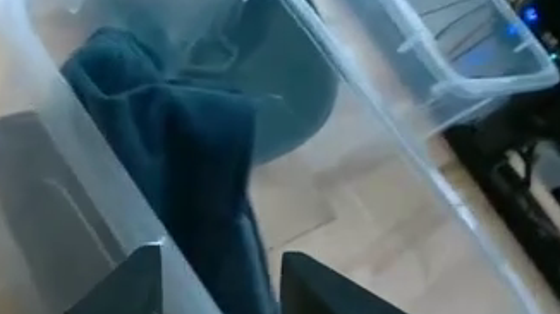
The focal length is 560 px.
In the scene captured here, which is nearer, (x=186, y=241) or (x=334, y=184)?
(x=186, y=241)

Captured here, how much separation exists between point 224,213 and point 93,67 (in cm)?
6.7

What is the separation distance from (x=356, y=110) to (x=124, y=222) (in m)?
0.172

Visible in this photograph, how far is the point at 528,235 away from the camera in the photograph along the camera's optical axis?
2.265ft

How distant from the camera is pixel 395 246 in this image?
52.8 centimetres

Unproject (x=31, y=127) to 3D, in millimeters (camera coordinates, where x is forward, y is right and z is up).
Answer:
(198, -93, 11)

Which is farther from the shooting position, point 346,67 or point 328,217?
point 328,217

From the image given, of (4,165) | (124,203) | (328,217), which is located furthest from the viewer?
(328,217)

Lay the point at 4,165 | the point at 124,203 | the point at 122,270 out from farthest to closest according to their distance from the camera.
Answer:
the point at 4,165 > the point at 124,203 > the point at 122,270

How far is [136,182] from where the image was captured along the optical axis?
0.174m

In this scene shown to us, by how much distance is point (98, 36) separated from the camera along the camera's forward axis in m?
0.219

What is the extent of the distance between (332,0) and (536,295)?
1.328 ft

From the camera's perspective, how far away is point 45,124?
172 millimetres

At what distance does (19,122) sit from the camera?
7.93 inches

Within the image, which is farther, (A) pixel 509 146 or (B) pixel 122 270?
(A) pixel 509 146

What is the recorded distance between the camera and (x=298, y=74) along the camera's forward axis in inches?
12.64

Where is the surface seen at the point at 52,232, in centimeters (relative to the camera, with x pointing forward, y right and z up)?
(21.9, -9.5, -3.1)

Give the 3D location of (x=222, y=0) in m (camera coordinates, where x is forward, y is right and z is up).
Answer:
(0.301, -0.032, 0.084)

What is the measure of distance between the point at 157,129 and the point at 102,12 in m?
0.081

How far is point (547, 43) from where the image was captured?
3.323 ft

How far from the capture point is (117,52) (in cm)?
19.3

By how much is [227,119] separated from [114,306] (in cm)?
11.6

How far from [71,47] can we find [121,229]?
0.098 metres
